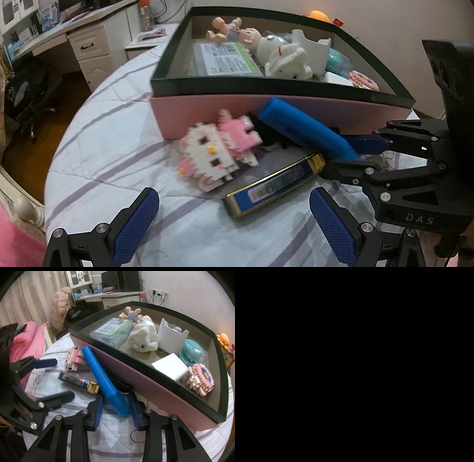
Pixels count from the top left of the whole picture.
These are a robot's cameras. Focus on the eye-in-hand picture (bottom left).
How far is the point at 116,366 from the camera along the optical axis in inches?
4.21

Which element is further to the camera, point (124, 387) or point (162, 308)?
point (162, 308)

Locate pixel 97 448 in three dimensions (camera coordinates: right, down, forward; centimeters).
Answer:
(-2.2, 9.4, 8.0)

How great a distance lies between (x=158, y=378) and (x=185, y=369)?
6.8 cm

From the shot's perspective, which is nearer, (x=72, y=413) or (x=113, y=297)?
(x=72, y=413)

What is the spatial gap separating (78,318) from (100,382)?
1878 millimetres

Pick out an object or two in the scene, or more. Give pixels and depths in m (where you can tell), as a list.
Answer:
- clear plastic case (112, 331)
- blue cylinder (102, 379): 0.104 m
- teal round container (191, 350): 0.114 m

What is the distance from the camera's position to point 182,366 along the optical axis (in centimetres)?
10.3

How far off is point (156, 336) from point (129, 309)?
0.11 meters

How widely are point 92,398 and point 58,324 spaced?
6.297ft

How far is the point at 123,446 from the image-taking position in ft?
0.26

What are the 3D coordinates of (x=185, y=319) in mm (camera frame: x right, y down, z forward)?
(188, -142, 159)

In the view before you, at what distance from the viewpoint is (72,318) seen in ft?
4.67

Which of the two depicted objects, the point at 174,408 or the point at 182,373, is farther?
the point at 182,373

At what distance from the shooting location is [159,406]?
0.10 metres

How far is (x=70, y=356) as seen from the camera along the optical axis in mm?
140

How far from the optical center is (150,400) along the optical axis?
10.6cm

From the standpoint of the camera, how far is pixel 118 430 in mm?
94
